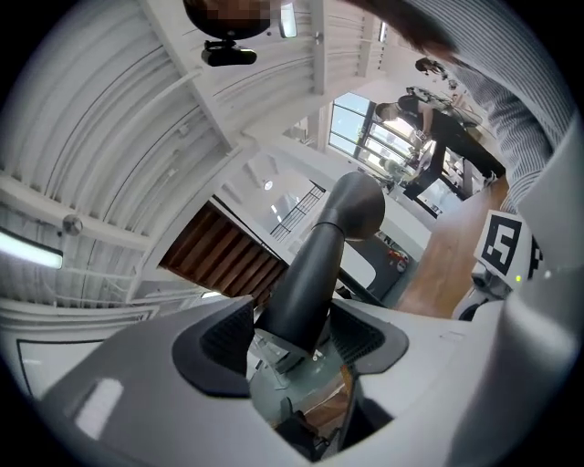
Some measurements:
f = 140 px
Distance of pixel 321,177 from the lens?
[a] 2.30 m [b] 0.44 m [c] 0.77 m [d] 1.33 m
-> d
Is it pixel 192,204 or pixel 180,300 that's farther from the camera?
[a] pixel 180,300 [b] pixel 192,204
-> a
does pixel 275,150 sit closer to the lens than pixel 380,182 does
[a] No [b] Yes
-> b
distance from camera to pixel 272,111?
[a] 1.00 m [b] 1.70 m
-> b
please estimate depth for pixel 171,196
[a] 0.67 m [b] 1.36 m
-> b
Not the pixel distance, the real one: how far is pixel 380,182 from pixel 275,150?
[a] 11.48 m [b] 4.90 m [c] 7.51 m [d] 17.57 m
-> c
